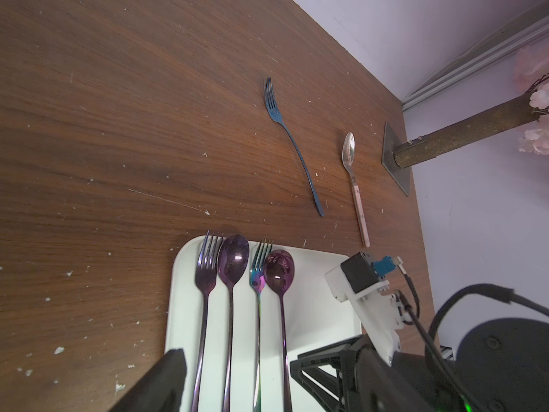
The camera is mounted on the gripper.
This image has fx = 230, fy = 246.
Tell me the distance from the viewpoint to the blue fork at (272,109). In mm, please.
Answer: 410
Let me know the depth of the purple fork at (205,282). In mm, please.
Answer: 251
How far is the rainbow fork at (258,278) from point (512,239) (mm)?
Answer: 707
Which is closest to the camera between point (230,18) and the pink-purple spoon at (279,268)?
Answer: pink-purple spoon at (279,268)
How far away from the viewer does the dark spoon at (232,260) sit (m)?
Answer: 0.271
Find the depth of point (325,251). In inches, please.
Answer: 16.1
